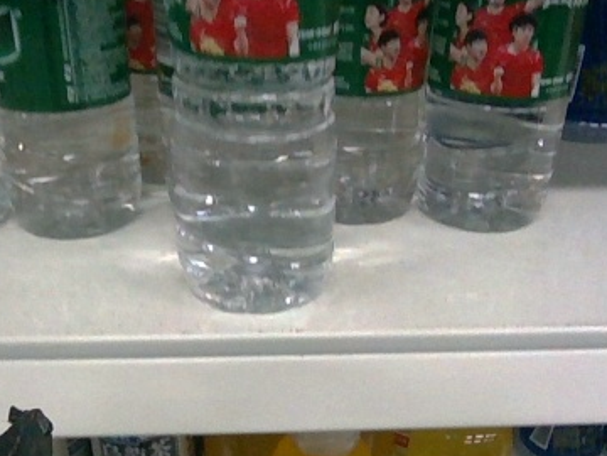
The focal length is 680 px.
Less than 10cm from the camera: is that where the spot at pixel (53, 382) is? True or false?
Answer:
false
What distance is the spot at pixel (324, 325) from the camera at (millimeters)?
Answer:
Depth: 253mm.
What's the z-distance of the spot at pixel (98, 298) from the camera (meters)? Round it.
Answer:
It's about 0.27m away.
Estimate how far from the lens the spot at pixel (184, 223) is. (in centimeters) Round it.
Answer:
About 26cm from the camera.
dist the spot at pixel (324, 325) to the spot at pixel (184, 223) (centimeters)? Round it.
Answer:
Just about 7cm.
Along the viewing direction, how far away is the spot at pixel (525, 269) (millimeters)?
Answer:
297mm, roughly.
